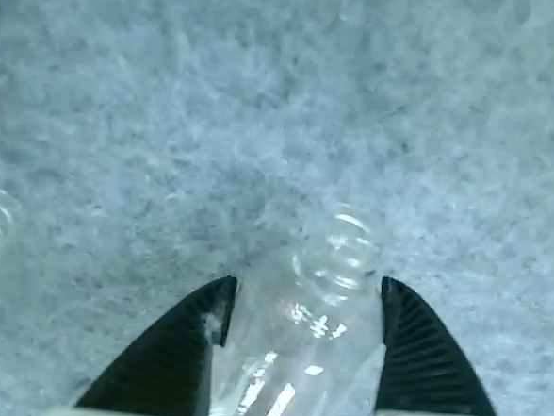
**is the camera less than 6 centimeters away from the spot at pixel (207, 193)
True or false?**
false

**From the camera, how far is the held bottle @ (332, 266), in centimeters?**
13.4 centimeters

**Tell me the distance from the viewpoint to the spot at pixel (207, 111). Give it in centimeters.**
12.1 centimeters

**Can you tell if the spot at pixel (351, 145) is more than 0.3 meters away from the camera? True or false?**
false

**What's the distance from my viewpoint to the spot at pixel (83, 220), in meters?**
0.136 meters

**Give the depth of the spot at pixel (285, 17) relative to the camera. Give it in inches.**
4.4 inches

